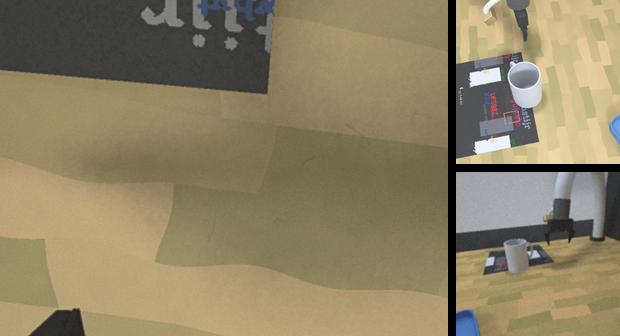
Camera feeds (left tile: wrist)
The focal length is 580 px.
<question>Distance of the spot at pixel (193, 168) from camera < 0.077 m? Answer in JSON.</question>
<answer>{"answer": false}</answer>
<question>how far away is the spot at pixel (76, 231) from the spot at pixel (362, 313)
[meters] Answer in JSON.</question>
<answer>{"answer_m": 0.11}</answer>
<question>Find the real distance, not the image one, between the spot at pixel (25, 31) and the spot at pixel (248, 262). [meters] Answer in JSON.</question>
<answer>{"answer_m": 0.10}</answer>
